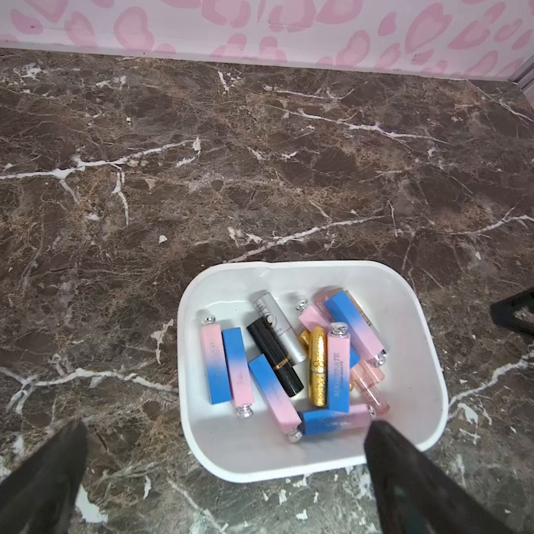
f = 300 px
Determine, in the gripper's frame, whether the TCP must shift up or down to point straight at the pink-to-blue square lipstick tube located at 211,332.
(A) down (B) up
A
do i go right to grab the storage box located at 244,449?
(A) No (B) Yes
B
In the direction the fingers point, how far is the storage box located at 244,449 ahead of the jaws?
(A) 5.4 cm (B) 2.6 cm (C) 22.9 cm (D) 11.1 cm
D
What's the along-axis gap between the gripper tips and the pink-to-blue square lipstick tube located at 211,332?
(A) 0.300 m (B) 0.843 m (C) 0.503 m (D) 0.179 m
D
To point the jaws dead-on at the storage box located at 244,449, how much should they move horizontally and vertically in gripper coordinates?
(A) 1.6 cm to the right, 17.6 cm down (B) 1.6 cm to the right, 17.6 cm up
A
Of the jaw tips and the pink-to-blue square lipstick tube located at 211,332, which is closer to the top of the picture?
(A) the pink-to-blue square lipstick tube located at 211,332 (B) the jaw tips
A
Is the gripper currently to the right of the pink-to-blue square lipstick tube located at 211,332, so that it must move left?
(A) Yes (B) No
A
